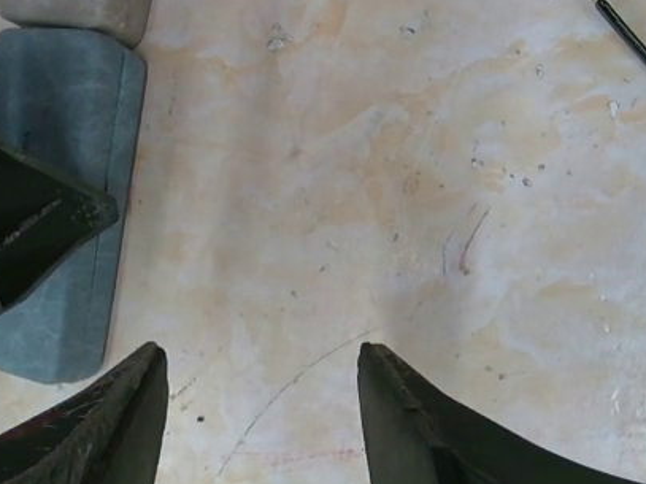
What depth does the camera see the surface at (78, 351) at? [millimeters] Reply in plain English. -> In camera coordinates, the surface at (78, 351) has a depth of 270 millimeters.
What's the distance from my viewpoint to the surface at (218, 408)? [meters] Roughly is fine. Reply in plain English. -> The surface at (218, 408) lies at roughly 0.28 meters from the camera.
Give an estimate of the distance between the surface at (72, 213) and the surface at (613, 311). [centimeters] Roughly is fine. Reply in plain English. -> The surface at (72, 213) and the surface at (613, 311) are 21 centimeters apart.
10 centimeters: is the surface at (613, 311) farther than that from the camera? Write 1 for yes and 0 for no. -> 1
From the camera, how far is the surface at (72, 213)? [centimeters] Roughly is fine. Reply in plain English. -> The distance between the lens and the surface at (72, 213) is 25 centimeters.
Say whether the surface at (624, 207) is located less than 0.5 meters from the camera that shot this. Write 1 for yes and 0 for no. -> 1
